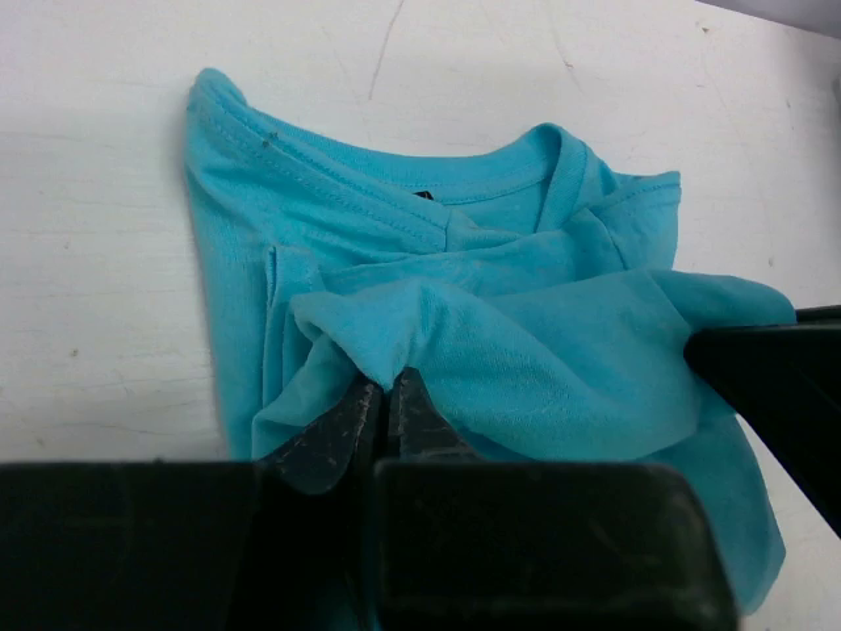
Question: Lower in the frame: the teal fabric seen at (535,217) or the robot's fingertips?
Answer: the robot's fingertips

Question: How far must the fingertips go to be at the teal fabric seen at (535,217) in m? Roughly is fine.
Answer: roughly 0.13 m

